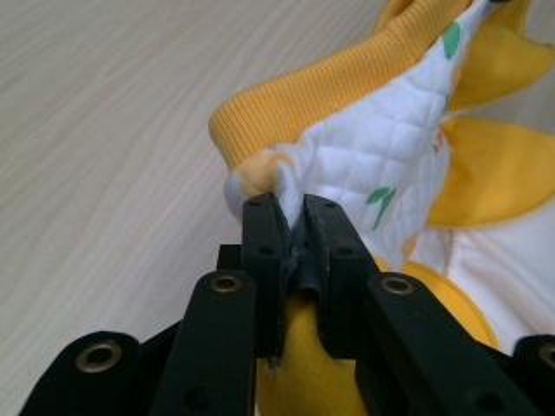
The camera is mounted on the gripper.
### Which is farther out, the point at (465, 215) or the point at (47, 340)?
point at (465, 215)

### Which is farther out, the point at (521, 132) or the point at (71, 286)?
point at (521, 132)

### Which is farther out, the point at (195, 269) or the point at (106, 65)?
point at (106, 65)

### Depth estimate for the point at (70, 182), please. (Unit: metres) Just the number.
0.230

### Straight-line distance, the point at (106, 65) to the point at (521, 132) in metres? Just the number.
0.294

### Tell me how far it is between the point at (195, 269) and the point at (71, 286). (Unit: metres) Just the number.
0.068

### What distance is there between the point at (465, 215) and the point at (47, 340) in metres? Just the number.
0.237

